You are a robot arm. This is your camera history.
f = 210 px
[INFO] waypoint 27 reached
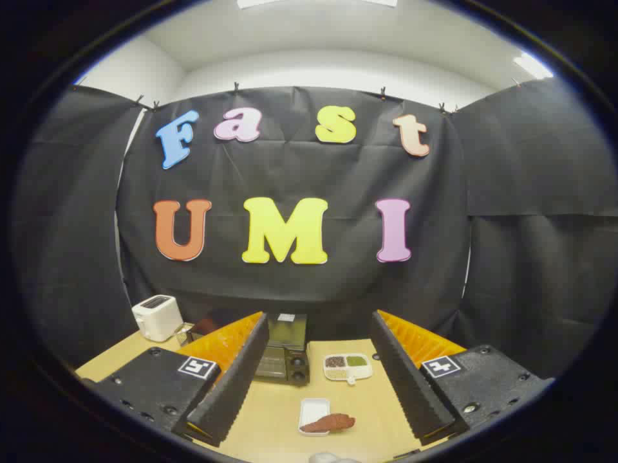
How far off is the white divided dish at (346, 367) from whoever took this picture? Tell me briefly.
Approximately 53.4 centimeters.
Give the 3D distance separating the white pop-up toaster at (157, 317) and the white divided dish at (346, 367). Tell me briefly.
Around 71.9 centimeters, point to point.
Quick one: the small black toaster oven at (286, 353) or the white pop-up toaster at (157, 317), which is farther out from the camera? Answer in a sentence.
The farther one is the white pop-up toaster.
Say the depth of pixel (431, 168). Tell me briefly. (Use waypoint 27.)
Maybe 83.3 centimeters.
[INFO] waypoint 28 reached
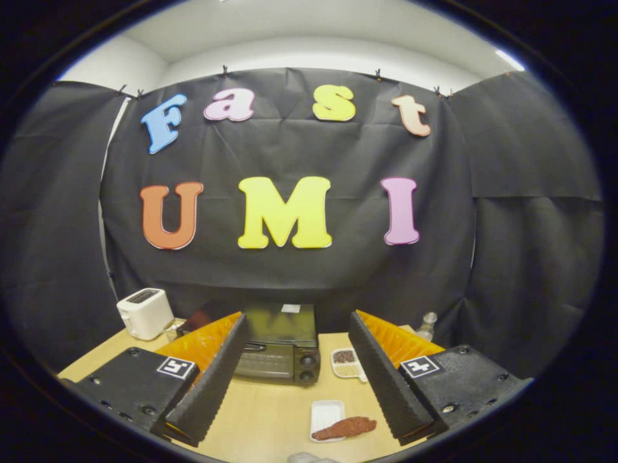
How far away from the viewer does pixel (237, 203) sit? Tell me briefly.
Roughly 76.5 centimeters.
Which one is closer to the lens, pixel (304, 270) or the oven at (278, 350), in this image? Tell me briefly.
Going with the oven at (278, 350).
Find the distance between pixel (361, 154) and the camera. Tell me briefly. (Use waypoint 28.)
Approximately 78.1 centimeters.
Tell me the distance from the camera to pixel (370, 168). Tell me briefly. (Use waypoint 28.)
Roughly 78.0 centimeters from the viewpoint.
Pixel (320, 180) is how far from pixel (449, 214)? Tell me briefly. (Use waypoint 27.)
Around 64.2 centimeters.
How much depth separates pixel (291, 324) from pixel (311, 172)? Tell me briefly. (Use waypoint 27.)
29.0 centimeters behind.
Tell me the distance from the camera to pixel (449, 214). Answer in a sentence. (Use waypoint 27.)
Its depth is about 82.5 centimeters.
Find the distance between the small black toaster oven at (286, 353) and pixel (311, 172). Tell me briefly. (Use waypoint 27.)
approx 77.2 centimeters
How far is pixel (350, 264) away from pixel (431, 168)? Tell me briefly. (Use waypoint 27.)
~65.7 centimeters
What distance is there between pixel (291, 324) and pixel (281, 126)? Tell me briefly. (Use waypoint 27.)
93.4 centimeters
